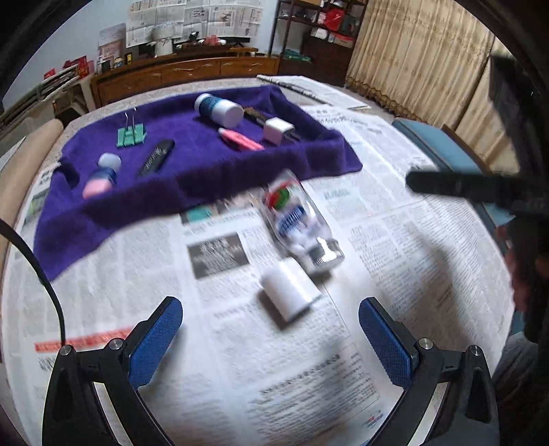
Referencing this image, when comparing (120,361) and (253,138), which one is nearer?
(120,361)

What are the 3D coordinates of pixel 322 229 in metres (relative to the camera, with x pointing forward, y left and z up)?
(0.143, -0.036, 0.007)

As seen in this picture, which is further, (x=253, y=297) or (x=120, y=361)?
(x=253, y=297)

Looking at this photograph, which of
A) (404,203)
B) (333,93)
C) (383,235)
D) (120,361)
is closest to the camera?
(120,361)

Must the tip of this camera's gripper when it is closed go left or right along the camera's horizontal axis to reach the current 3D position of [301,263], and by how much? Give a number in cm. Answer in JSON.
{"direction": "right", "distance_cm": 2.1}

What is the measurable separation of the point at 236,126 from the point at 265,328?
25.0cm

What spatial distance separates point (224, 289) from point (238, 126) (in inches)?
8.84

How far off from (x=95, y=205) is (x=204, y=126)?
0.19 m

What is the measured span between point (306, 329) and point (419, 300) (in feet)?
0.38

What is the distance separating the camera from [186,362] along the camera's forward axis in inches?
4.26

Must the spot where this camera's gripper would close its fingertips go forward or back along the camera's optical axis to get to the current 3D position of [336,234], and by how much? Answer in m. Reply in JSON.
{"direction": "forward", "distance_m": 0.051}

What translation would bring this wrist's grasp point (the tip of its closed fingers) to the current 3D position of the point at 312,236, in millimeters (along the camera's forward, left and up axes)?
(9, -28, 36)

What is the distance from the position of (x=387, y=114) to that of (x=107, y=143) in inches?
102.42

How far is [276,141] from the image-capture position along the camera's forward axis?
0.23m

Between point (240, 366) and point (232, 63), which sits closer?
point (240, 366)

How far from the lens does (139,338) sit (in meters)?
0.07

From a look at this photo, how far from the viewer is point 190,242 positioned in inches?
6.15

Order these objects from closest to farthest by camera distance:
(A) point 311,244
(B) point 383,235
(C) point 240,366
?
(C) point 240,366 < (A) point 311,244 < (B) point 383,235

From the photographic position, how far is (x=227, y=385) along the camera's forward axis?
105 millimetres

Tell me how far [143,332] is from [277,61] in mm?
2399

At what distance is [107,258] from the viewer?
135 millimetres

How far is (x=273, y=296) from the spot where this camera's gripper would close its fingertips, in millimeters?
6

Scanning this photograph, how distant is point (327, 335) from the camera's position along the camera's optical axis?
0.13 m

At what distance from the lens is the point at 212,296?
0.447 ft

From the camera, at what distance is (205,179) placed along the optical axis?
0.16 m

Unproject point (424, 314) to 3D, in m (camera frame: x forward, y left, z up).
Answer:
(0.147, -0.142, -0.069)

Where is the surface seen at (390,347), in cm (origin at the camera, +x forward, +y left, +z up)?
(7.3, -5.3, -4.8)
